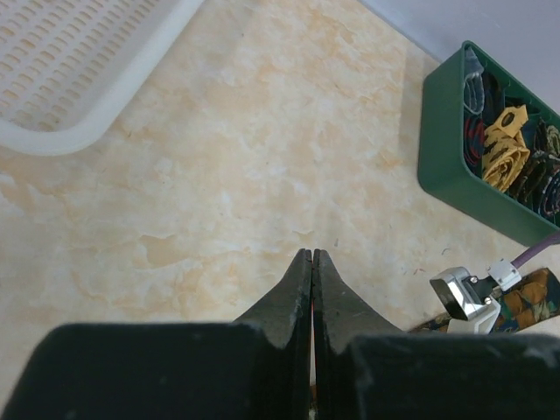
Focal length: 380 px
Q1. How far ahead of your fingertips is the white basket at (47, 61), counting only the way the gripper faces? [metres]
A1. 0.216 m ahead.

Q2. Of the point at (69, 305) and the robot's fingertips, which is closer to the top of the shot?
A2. The robot's fingertips are nearer the top of the shot than the point at (69, 305).

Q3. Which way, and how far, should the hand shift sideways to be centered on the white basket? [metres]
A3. About 0.223 m to the left, I think.

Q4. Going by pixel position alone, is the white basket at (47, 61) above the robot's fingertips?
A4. Yes.

